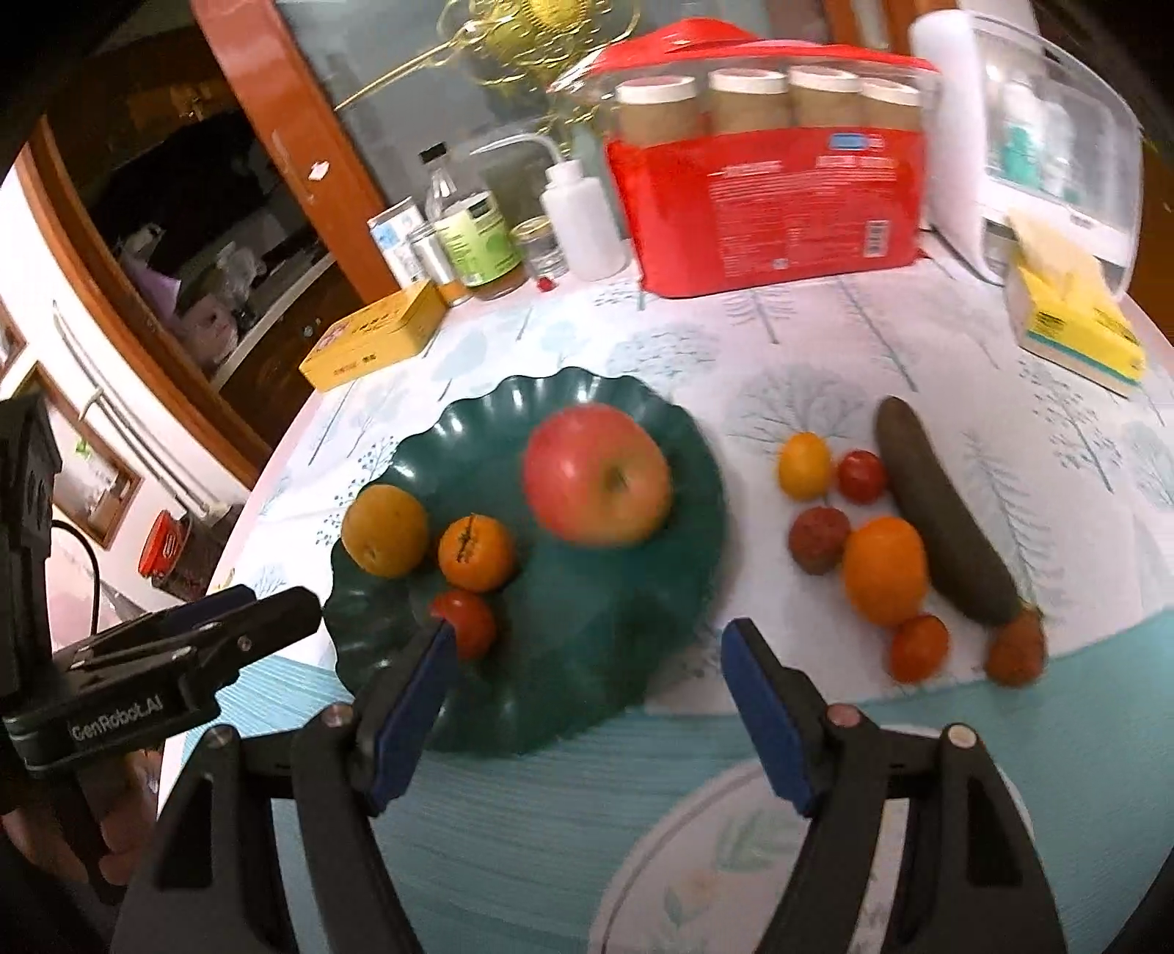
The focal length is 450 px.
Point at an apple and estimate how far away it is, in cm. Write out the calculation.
Location: (598, 473)
Endpoints: (522, 475), (671, 475)
Apparent size = 671 - 522 = 149 px
True size ~ 7.0 cm
Depth = focal length * true size / apparent size = 450 * 7.0 / 149 = 21.1 cm
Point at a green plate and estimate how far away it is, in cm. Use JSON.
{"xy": [631, 660], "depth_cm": 17.7}
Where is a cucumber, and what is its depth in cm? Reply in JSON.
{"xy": [943, 514], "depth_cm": 15.6}
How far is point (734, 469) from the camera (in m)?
0.243
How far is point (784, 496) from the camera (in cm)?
22.2
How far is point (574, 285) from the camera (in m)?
0.436
